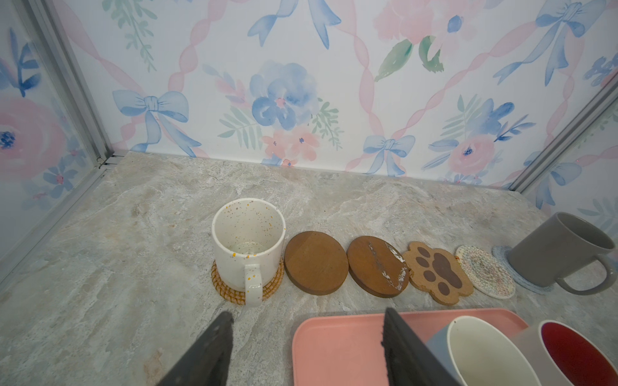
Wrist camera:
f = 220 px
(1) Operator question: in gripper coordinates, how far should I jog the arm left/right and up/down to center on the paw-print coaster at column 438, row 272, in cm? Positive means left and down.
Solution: (-24.1, +20.4)
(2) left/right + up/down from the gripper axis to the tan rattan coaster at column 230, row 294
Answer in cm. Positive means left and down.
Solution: (+10.2, +15.9)
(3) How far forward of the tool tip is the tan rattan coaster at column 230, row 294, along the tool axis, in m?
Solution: 0.147
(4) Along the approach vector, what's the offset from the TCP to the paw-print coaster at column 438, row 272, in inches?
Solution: 9.0
